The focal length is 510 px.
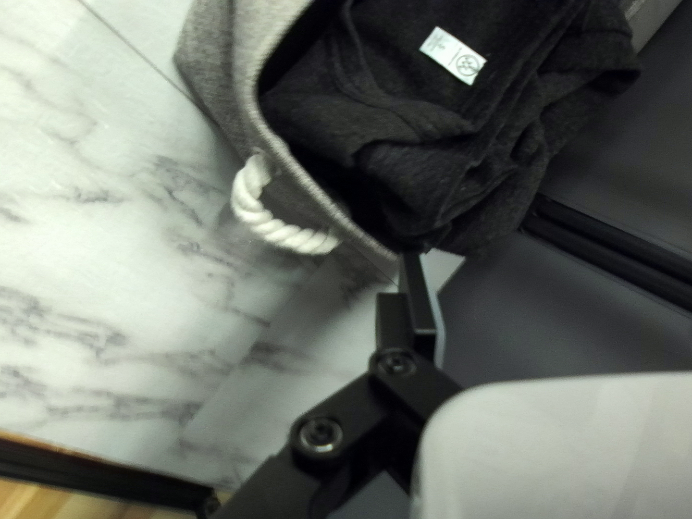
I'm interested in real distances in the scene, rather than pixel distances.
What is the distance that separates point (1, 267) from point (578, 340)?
1.544 feet

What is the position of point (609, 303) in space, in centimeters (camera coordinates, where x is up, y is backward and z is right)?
(-4.1, -47.1, 24.7)

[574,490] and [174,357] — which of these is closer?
[574,490]

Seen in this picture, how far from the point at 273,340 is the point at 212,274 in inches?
3.87

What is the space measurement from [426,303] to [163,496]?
0.46 metres

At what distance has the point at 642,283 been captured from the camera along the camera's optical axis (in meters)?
0.46

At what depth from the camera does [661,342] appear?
431mm

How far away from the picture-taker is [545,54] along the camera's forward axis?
31.4 cm

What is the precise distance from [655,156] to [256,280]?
1.386 feet

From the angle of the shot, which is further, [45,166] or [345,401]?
[45,166]

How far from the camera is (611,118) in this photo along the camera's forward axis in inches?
22.23

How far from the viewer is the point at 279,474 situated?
0.09 metres

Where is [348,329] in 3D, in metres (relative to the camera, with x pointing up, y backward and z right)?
(-0.072, -0.522, 0.002)

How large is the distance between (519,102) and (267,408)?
368 millimetres

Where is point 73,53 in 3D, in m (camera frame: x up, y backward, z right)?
(0.123, -0.303, -0.162)

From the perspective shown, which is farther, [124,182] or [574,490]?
[124,182]

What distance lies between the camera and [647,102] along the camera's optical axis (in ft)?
1.80

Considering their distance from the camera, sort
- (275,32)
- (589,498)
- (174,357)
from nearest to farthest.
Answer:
(589,498) < (275,32) < (174,357)

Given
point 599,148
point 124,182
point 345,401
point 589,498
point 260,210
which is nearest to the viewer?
point 589,498

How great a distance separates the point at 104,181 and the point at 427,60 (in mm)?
228

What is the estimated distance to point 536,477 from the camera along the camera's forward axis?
66 mm

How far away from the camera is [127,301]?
0.39 metres

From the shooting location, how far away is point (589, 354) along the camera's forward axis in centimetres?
46.2
